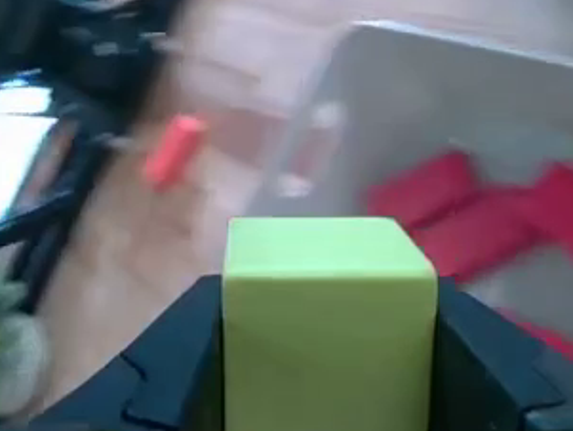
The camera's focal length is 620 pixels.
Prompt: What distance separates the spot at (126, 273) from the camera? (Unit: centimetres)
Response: 53.6 cm

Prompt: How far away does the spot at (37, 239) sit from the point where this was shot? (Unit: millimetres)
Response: 631 mm

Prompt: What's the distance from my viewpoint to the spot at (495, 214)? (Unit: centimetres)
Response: 30.8 cm

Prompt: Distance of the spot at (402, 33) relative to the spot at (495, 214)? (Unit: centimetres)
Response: 9.9 cm

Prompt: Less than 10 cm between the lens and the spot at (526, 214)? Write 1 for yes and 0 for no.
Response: 0

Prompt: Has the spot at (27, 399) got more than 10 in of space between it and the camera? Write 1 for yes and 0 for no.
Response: 1

